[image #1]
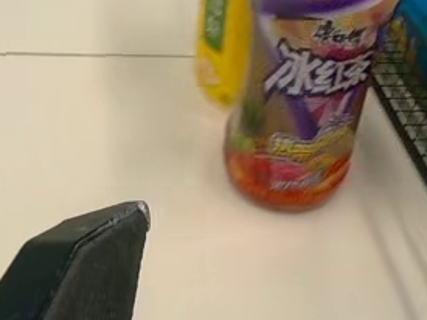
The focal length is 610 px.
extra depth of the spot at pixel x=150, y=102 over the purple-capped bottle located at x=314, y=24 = 0.12 m.
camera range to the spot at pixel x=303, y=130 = 0.25 m.
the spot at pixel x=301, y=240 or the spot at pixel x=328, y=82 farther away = The spot at pixel x=301, y=240.
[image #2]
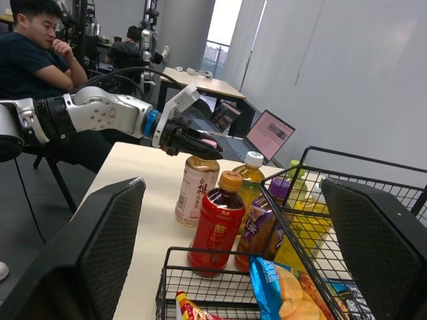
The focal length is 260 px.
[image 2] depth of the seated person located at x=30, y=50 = 1.12 m.
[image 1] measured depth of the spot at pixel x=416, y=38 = 0.32 m.
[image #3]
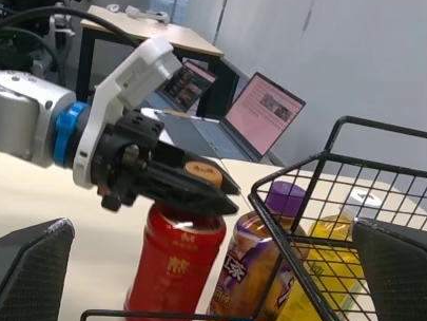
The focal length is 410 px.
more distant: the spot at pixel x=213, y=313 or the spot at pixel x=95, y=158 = The spot at pixel x=213, y=313.
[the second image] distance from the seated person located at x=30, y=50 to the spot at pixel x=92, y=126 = 1.04 m.
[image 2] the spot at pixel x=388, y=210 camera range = 0.07 m.
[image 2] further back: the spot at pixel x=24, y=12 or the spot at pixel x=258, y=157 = The spot at pixel x=24, y=12.
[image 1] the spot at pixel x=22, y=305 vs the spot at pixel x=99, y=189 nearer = The spot at pixel x=22, y=305.
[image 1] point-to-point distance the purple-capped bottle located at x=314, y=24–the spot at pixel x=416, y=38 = 0.13 m.
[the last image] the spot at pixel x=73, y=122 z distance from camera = 0.28 m.
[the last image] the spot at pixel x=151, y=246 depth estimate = 0.30 m.
